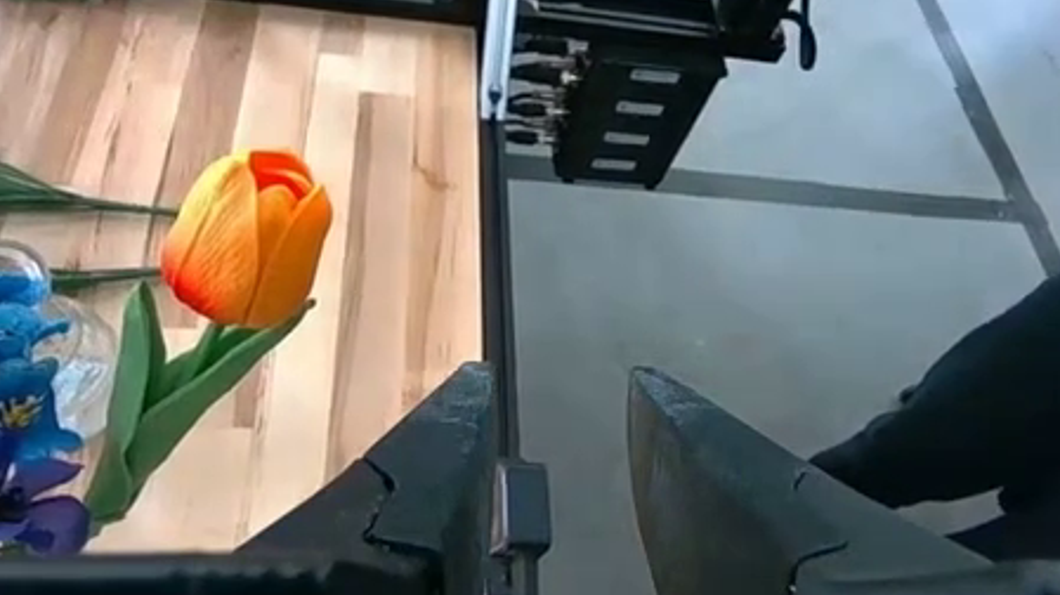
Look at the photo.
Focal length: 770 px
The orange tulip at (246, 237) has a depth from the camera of 16 cm.
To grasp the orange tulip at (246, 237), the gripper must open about 3 cm.
